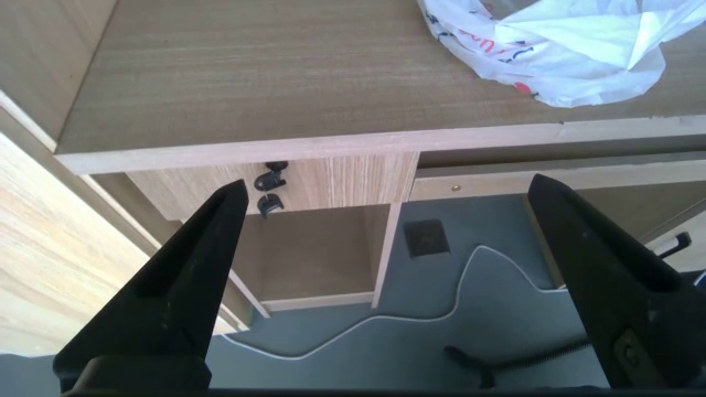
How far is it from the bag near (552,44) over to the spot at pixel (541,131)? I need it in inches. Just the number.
2.9

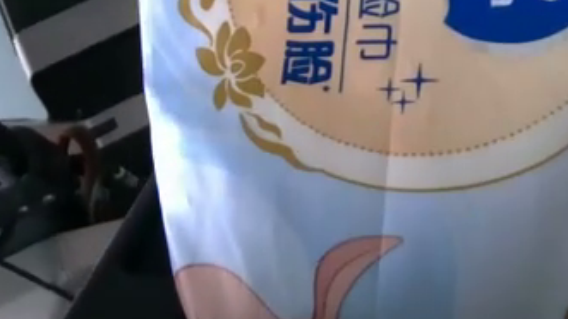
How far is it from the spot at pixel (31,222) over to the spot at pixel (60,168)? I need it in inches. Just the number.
2.2

